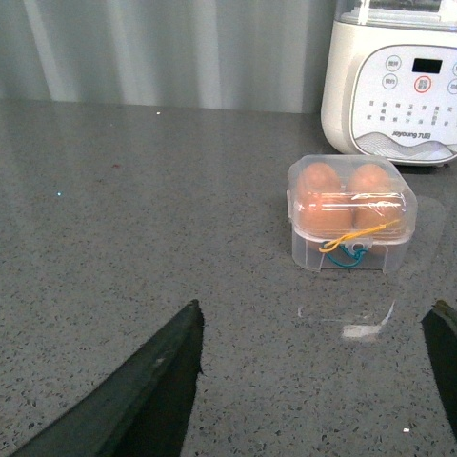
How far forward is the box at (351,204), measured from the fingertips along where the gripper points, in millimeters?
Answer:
about 188 mm
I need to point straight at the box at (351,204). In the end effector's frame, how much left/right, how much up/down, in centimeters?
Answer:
4.8 cm to the right, 5.7 cm down
